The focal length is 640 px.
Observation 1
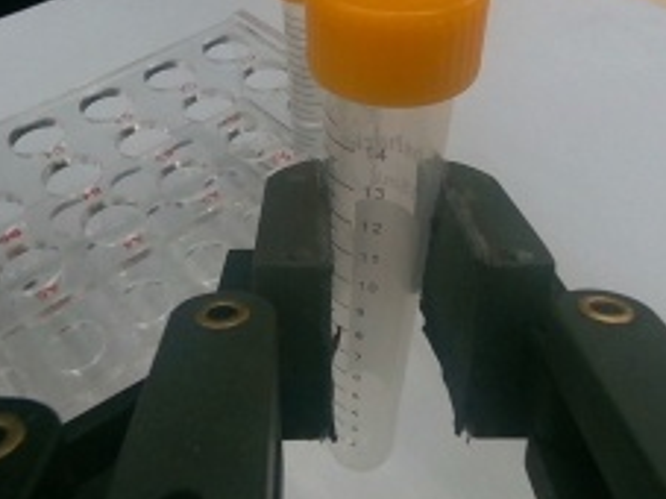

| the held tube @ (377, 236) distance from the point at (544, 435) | 1.3 inches. |
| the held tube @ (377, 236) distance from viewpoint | 3.3 inches. |
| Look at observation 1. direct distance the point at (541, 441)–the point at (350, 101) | 1.9 inches. |
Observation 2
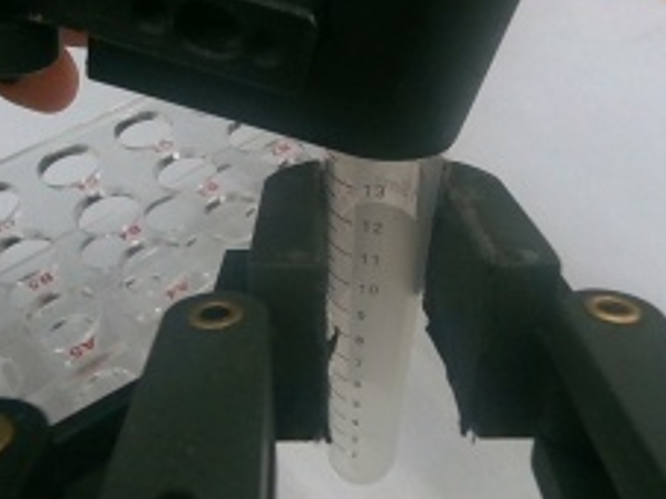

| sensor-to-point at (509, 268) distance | 2.9 inches. |
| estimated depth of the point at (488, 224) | 3.2 inches. |
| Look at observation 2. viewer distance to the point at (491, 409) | 3.2 inches. |
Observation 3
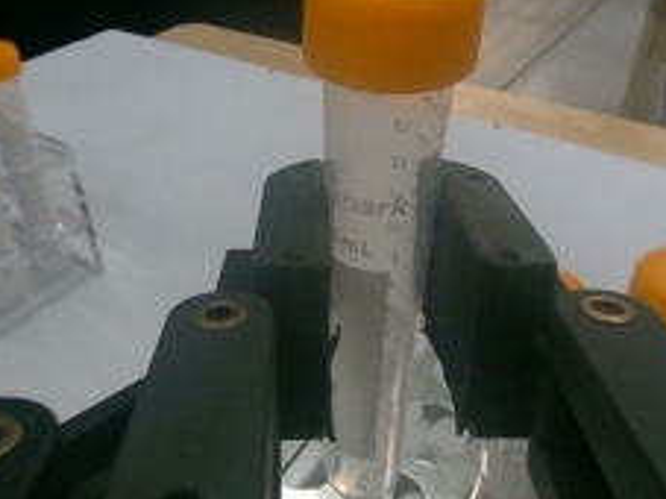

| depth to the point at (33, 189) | 11.3 inches. |
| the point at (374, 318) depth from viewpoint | 3.7 inches. |
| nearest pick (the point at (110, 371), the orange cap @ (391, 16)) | The orange cap @ (391, 16). |
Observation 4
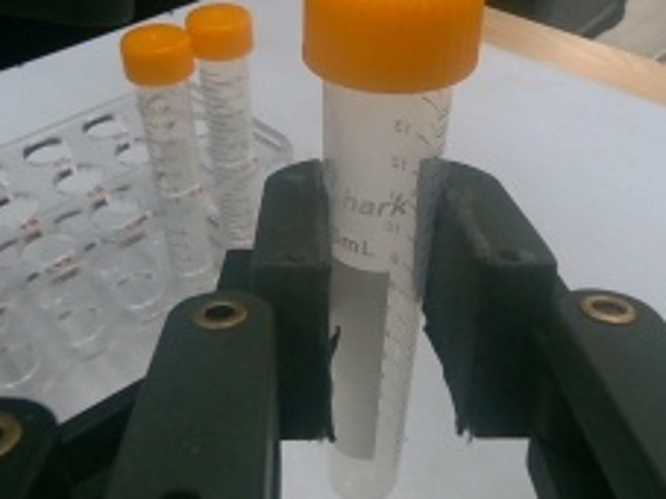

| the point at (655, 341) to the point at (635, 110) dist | 14.4 inches. |
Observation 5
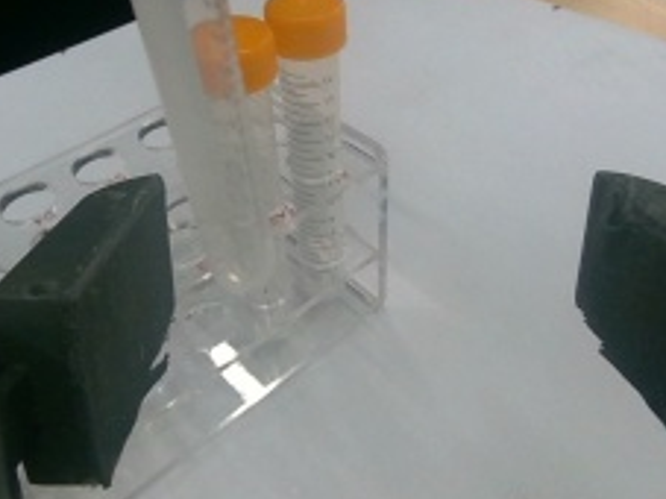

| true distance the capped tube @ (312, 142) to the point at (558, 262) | 4.9 inches. |
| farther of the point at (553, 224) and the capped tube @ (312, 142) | The point at (553, 224). |
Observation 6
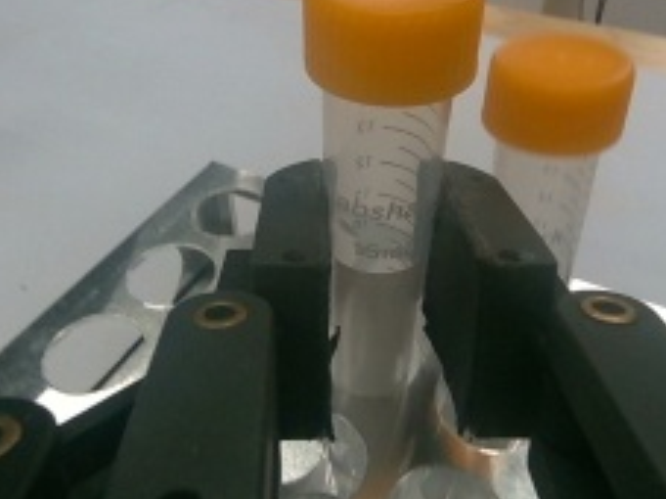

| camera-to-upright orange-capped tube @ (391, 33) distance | 2.3 inches. |
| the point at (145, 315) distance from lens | 4.3 inches. |
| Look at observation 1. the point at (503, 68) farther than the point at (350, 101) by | 10.4 inches. |
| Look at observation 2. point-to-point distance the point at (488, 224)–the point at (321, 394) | 1.2 inches. |
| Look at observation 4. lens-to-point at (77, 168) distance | 9.0 inches. |
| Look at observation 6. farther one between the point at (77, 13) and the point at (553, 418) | The point at (77, 13). |
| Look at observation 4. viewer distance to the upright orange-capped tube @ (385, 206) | 3.0 inches. |
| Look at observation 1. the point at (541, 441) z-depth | 3.1 inches. |
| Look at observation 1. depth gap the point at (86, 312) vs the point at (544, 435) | 3.3 inches. |
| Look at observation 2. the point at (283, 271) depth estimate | 3.0 inches. |
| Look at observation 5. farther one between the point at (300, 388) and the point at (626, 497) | The point at (300, 388). |
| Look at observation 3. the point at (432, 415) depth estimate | 6.8 inches. |
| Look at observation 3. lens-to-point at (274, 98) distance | 19.4 inches. |
